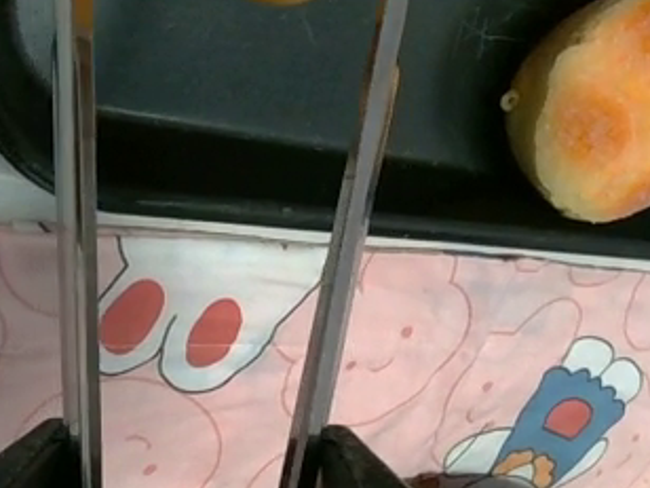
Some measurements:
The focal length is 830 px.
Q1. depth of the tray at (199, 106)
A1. Roughly 201 mm.

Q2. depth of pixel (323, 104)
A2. Roughly 219 mm.

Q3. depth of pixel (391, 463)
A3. Roughly 285 mm.

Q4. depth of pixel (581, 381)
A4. Roughly 326 mm.

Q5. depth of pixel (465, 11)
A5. Roughly 232 mm.

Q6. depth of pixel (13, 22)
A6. Roughly 170 mm.

